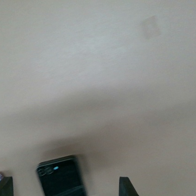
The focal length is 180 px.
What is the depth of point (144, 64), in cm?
27.8
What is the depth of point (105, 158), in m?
0.308
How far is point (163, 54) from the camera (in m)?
0.275
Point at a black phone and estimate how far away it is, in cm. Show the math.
Position in the image: (62, 181)
Edges: (42, 187), (81, 176)
Size in pixels = sqrt((81 - 42)^2 + (187 - 176)^2) = 41 px
Actual size: about 6.9 cm
Depth = focal length * actual size / size in pixels = 180 * 6.9 / 41 = 30.3 cm
